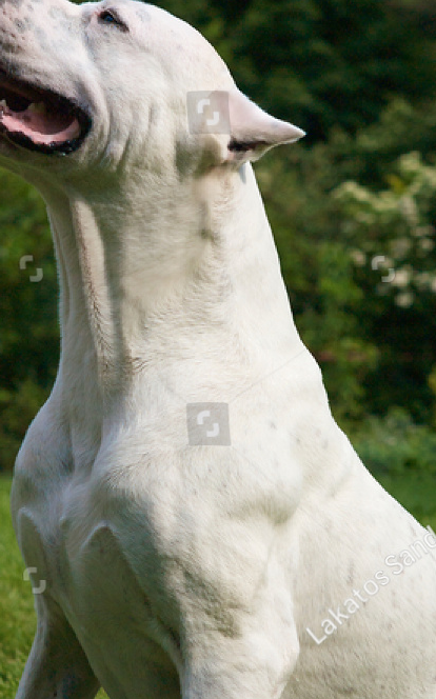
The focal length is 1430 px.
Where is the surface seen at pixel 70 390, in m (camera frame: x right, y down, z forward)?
(-0.31, 0.09, 3.00)

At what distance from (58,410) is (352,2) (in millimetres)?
20380

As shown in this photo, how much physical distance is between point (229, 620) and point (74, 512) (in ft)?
1.25

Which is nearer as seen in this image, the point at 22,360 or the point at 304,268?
the point at 22,360

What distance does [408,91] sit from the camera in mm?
22792

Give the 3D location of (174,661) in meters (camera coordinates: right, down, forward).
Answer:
(-0.09, 0.64, 2.88)

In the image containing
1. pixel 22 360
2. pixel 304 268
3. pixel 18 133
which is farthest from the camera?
pixel 304 268

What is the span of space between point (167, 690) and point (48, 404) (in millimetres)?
665

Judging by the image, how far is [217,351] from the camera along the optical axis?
2.94 metres

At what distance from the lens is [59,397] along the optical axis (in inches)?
120

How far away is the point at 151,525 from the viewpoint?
2752 mm

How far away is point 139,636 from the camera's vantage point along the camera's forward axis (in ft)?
9.53

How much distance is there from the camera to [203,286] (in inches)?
116

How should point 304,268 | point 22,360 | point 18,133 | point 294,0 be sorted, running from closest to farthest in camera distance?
1. point 18,133
2. point 22,360
3. point 304,268
4. point 294,0

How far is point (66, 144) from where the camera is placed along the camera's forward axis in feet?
9.30

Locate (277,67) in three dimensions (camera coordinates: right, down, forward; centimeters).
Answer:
(89, -419, 2174)

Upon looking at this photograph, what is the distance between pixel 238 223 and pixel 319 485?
23.0 inches

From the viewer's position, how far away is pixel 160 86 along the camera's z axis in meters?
2.85

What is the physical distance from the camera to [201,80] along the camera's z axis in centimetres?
290

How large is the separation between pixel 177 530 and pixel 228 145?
2.52 ft

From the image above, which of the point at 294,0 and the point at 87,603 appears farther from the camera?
the point at 294,0

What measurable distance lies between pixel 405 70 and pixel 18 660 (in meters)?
18.4

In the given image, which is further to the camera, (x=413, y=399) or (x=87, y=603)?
(x=413, y=399)
